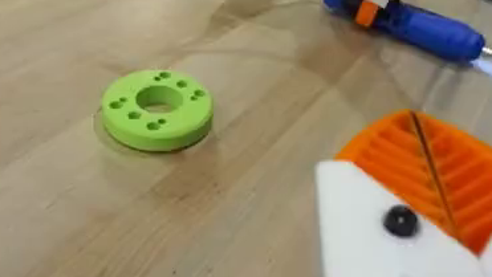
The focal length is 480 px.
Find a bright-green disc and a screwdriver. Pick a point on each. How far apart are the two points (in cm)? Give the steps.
Bright-green disc: at (155, 102), depth ~ 42.1 cm
Screwdriver: at (421, 28), depth ~ 58.0 cm
Offset across the image ~ 28.8 cm
Depth offset = 58.0 - 42.1 = 15.9 cm
Straight-line distance = sqrt(offset across the image**2 + depth offset**2) = sqrt(28.8**2 + 15.9**2) = 32.9 cm
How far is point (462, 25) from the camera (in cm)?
57.4
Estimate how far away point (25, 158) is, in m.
0.35
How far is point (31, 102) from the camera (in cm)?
39.7
